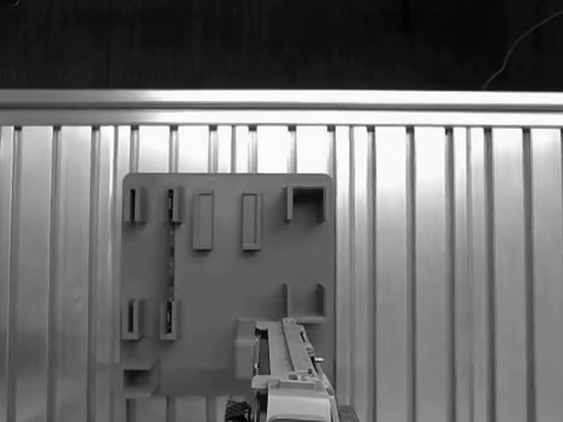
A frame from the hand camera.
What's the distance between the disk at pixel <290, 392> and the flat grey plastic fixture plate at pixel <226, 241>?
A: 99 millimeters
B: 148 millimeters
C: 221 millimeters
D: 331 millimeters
D
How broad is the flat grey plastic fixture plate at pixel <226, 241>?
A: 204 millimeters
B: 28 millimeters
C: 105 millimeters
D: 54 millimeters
A
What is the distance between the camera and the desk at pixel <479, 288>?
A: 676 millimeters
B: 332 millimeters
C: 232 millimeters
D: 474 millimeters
D
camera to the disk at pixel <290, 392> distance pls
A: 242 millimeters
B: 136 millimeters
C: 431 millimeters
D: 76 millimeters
B
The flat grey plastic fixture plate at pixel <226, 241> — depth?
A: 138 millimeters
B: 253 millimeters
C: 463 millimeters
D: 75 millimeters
C
